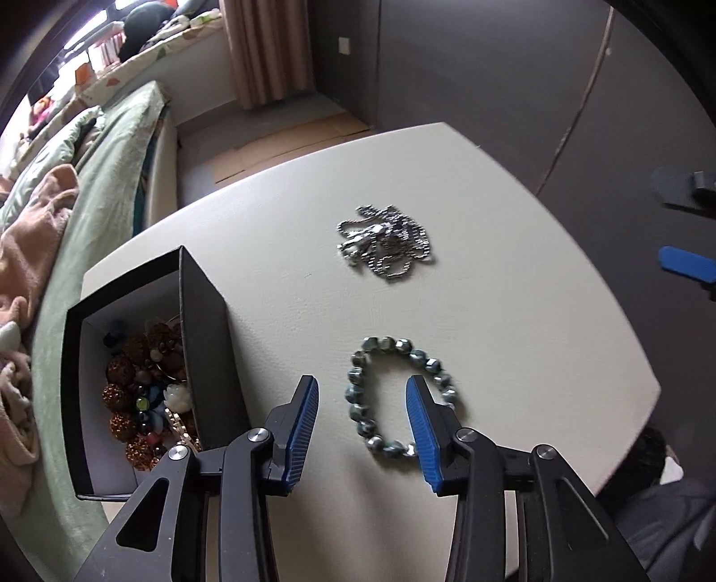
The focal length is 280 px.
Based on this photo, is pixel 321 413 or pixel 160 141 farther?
pixel 160 141

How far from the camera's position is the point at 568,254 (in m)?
0.18

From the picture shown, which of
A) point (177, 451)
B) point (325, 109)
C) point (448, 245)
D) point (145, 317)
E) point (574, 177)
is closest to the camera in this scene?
point (177, 451)

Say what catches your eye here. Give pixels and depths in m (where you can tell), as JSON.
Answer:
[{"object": "grey-blue beaded bracelet", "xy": [394, 394]}, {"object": "dark wall", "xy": [492, 67]}, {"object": "peach blanket", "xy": [40, 233]}, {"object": "tangled silver chain", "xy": [387, 244]}, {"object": "black box", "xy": [206, 358], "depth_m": 0.110}, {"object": "white table", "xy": [515, 251], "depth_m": 0.180}]

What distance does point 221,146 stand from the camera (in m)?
1.00

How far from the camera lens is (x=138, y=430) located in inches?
4.02

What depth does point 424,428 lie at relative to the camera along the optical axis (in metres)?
0.08

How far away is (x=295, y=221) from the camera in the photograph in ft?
0.64

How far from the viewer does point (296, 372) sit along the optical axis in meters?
0.15

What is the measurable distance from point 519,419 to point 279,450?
0.442 ft

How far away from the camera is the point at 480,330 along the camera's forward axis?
0.514 feet

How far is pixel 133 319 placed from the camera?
0.13 meters

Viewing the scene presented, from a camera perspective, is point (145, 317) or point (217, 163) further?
point (217, 163)

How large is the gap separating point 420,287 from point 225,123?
5.148ft

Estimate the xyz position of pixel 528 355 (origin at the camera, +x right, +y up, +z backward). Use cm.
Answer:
(10.6, -2.8, -14.8)

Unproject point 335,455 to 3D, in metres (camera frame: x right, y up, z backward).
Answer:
(-0.013, -0.074, -0.129)

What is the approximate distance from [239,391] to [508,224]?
224mm

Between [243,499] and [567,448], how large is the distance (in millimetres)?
178
